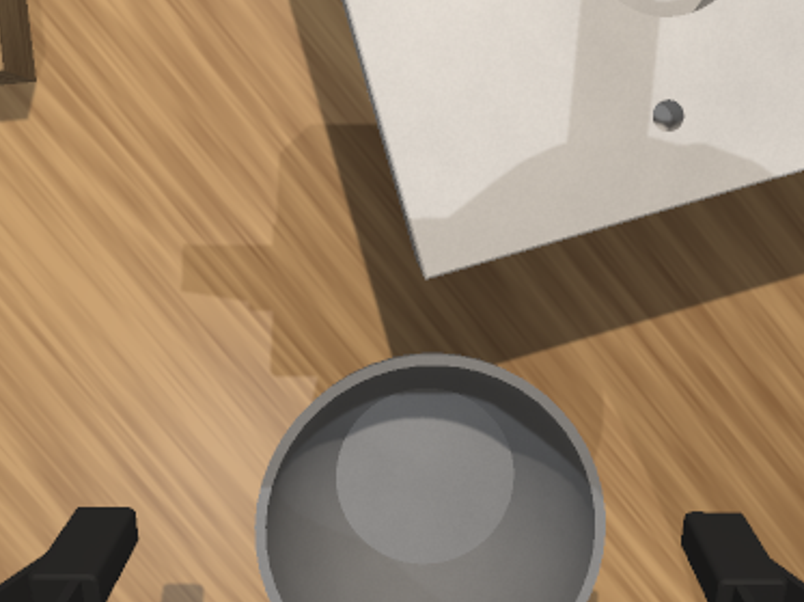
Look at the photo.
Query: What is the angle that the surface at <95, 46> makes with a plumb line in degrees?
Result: 90
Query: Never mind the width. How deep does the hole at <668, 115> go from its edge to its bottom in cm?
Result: 0.7
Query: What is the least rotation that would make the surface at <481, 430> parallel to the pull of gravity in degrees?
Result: 90
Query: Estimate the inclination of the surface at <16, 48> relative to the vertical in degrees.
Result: 0
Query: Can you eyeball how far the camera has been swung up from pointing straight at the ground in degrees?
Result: 7
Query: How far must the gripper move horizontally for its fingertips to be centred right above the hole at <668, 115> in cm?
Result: 9.3
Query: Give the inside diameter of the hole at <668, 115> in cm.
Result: 0.7
